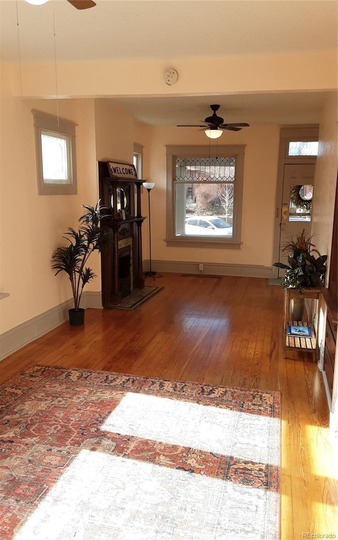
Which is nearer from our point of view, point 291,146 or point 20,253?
point 20,253

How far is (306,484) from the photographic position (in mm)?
2436

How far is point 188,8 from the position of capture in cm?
266

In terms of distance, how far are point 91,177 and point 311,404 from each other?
378 centimetres

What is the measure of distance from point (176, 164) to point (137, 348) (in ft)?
15.4

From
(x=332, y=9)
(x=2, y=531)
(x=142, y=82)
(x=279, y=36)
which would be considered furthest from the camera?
(x=142, y=82)

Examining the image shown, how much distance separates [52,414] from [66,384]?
484mm

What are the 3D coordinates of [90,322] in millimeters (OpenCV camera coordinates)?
(-972, 653, 5285)

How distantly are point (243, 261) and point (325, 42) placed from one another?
17.0ft

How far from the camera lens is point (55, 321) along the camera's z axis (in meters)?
5.13

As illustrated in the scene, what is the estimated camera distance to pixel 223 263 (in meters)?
8.25

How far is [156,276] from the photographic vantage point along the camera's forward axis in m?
8.07

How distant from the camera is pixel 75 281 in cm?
543

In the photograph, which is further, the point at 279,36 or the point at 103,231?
the point at 103,231

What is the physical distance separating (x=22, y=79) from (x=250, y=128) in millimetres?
4678

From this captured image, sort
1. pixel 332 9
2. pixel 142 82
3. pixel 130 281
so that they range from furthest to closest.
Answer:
pixel 130 281
pixel 142 82
pixel 332 9

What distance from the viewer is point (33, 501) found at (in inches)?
90.3

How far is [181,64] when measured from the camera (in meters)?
3.70

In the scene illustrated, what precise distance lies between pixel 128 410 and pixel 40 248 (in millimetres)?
2295

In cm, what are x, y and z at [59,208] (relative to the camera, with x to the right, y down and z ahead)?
(-130, -74, 510)

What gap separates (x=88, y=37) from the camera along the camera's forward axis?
3207mm

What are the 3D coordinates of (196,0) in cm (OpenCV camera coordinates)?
(16, -160, 254)

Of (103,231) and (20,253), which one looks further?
(103,231)
